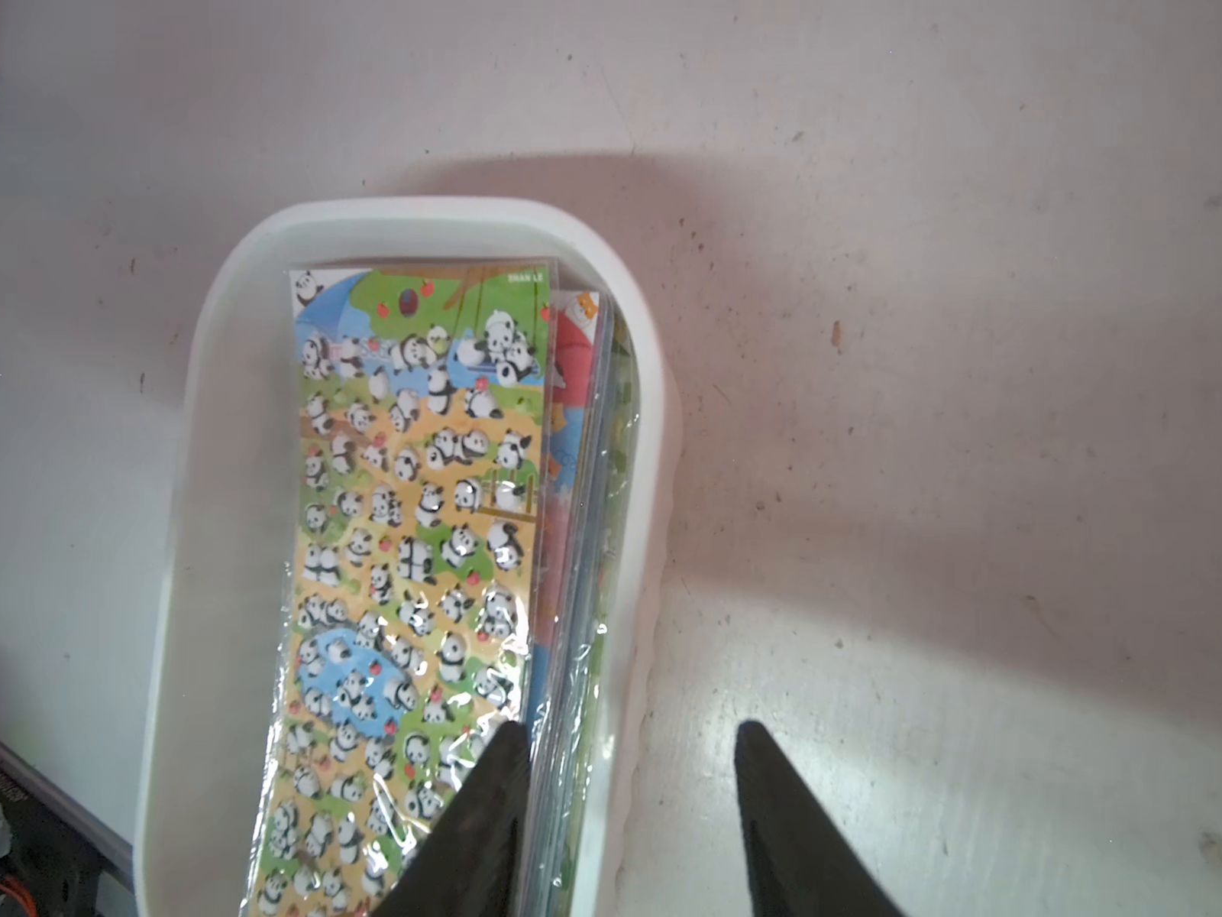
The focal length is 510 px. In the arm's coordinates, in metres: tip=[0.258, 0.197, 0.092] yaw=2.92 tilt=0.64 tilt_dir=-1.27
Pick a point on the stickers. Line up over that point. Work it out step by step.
Stickers: pixel (413, 509)
Where the gripper would land: (721, 639)
Offset right in the image ≈ -0.097 m
Offset up in the image ≈ 0.040 m
Image right, in the arm's axes = (cos(yaw), sin(yaw)) = (cos(2.92), sin(2.92)) = (-0.976, 0.220)
Image up, in the arm's axes = (-sin(yaw), cos(yaw)) = (-0.220, -0.976)
Move = offset right · image right + offset up · image up = -0.097 · (-0.976, 0.220) + 0.040 · (-0.220, -0.976) = (0.086, -0.060) m
Goal = tip + move = (0.258, 0.197) + (0.086, -0.060) = (0.344, 0.137) m
Length of the move = √(0.086² + (-0.060)²) = 0.105 m
Lined up already (within 0.02 m)? 0.105 ≥ 0.02, so no
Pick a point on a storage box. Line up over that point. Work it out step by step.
Storage box: pixel (236, 509)
Where the gripper would land: (721, 639)
Offset right in the image ≈ -0.175 m
Offset up in the image ≈ 0.039 m
Image right, in the arm's axes = (cos(yaw), sin(yaw)) = (cos(2.92), sin(2.92)) = (-0.976, 0.220)
Image up, in the arm's axes = (-sin(yaw), cos(yaw)) = (-0.220, -0.976)
Move = offset right · image right + offset up · image up = -0.175 · (-0.976, 0.220) + 0.039 · (-0.220, -0.976) = (0.162, -0.077) m
Goal = tip + move = (0.258, 0.197) + (0.162, -0.077) = (0.420, 0.120) m
Length of the move = √(0.162² + (-0.077)²) = 0.179 m
Lined up already (within 0.02 m)? 0.179 ≥ 0.02, so no
